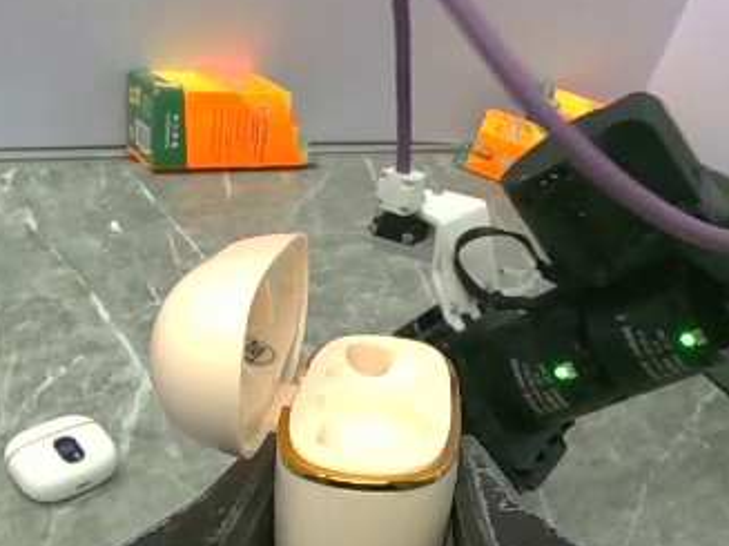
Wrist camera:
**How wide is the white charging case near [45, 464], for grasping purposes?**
about 52 mm

